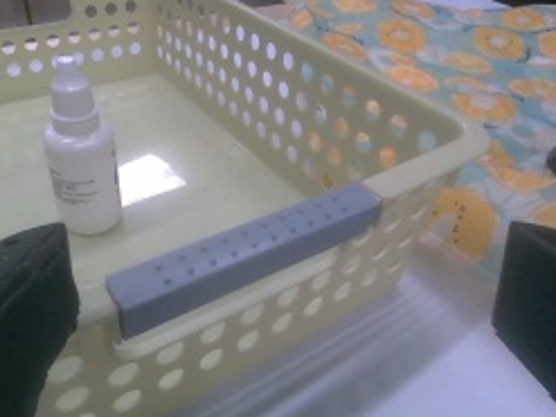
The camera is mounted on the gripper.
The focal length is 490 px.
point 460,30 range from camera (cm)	49
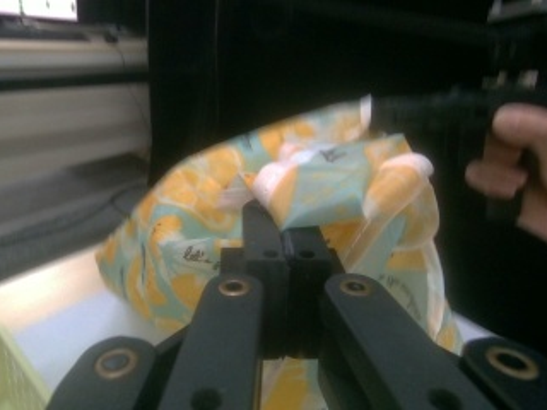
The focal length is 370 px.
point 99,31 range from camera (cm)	161
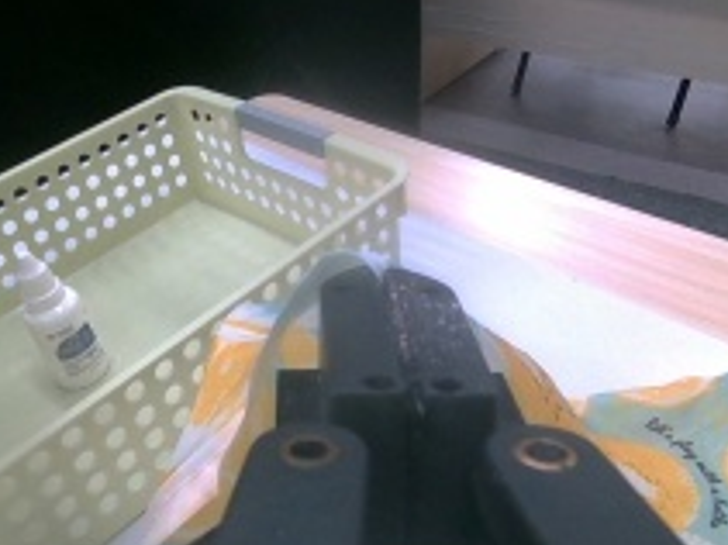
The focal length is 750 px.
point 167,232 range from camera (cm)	51
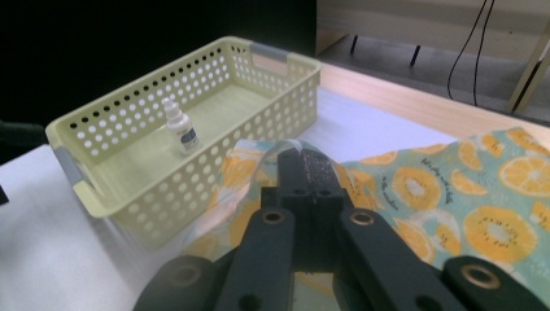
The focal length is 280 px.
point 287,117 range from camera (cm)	34
